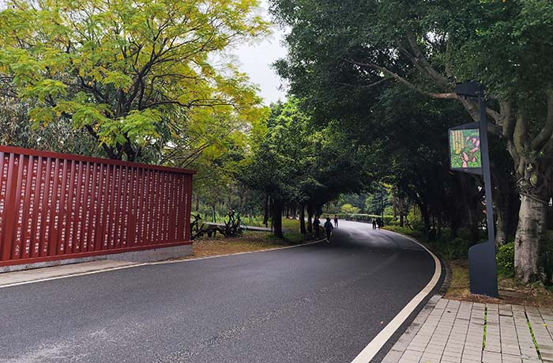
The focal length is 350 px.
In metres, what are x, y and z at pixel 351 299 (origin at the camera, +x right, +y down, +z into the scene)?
(1.33, 2.09, 6.20)

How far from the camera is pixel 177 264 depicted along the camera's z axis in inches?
374

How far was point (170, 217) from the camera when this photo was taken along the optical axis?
11.2 metres

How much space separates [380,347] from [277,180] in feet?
46.5

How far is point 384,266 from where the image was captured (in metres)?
10.9

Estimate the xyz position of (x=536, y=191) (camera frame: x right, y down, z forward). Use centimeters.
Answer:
(578, 23, 775)

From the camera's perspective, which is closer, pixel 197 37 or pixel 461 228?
pixel 197 37

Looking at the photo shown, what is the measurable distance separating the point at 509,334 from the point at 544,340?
1.17 feet

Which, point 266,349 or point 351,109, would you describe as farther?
point 351,109

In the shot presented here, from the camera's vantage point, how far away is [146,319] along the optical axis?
462cm

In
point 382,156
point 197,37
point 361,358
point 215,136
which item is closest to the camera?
point 361,358

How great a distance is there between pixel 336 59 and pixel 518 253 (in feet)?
23.3

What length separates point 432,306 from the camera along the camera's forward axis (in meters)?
5.91

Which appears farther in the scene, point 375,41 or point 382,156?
point 382,156

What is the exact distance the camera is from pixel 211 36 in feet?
33.9

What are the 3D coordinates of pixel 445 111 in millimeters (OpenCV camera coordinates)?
(6166, -2571, 12758)

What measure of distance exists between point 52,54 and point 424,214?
23727 millimetres

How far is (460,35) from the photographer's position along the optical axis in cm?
646

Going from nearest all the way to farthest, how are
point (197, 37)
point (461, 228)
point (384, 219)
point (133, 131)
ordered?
1. point (133, 131)
2. point (197, 37)
3. point (461, 228)
4. point (384, 219)

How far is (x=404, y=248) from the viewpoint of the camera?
1778cm

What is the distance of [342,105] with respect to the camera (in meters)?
13.1

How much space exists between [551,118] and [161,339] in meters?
8.56

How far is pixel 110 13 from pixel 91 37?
1.15 metres
